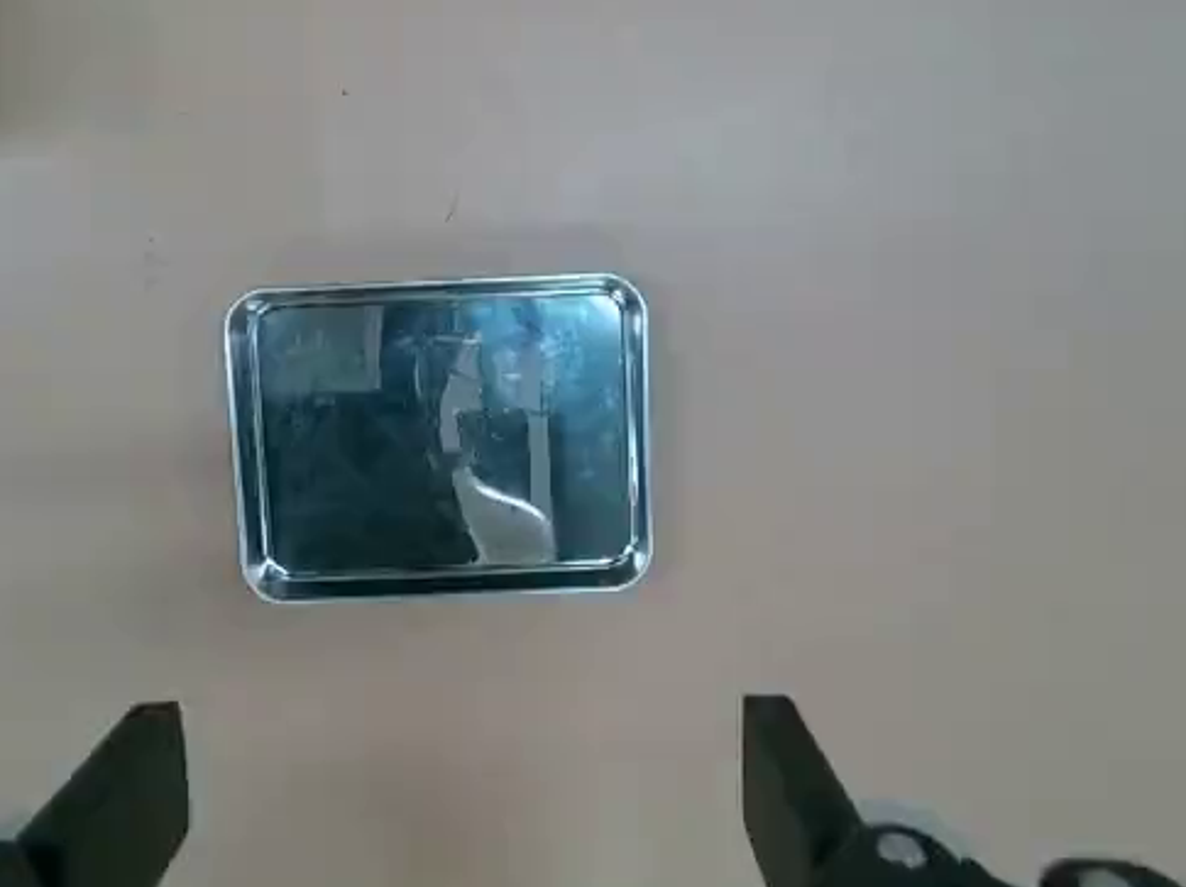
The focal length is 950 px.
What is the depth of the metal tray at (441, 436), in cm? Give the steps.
Real span ≈ 26.8 cm
Opposite edges: (233, 445), (646, 430)
Span in the image = sqrt((646 - 233)^2 + (445 - 430)^2) = 413 px
Depth = focal length * real span / span in the image = 950 * 26.8 / 413 = 61.6 cm
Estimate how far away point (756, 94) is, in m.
0.60
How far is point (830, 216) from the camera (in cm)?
60.4
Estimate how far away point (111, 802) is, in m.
0.12
